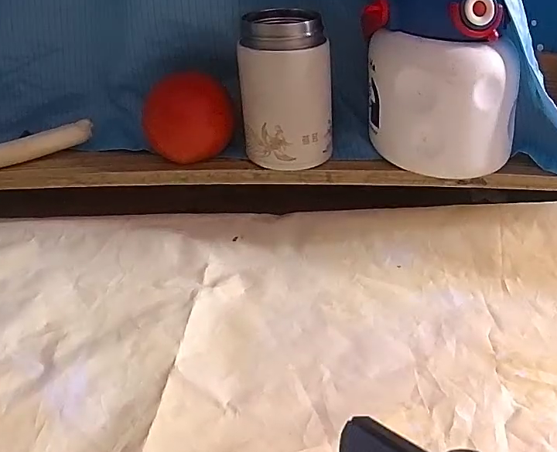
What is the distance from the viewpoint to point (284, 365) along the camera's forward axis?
0.329 meters

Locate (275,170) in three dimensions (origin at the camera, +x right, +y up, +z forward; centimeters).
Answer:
(-0.2, 4.1, 41.8)

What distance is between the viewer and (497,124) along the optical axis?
1.227 ft

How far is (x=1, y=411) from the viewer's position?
0.948ft

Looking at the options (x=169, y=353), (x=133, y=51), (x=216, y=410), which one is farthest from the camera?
(x=133, y=51)

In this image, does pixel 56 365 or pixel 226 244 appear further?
pixel 226 244

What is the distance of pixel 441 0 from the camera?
1.118 ft

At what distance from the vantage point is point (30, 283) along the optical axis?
0.403 metres

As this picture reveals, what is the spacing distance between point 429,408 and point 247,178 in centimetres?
21.4

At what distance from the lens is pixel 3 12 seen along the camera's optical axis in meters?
0.430

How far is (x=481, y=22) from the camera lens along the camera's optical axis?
33.4 cm

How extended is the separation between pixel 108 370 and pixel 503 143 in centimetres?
30.9

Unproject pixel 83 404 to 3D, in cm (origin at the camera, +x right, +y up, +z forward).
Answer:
(-10.8, -10.1, 29.7)

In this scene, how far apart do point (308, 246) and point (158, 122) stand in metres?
0.146

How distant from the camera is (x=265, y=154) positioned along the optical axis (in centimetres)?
41.4

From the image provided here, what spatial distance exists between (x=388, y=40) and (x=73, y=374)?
0.985 ft

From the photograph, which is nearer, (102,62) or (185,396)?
(185,396)

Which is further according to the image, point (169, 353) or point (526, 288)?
point (526, 288)

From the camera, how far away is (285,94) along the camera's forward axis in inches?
15.20

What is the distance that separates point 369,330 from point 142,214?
21.5 cm

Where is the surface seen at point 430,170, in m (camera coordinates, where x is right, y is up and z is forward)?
(0.109, 0.040, 0.397)

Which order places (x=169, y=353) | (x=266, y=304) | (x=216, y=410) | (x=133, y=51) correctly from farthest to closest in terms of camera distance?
(x=133, y=51), (x=266, y=304), (x=169, y=353), (x=216, y=410)

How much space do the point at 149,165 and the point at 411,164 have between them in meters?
0.197
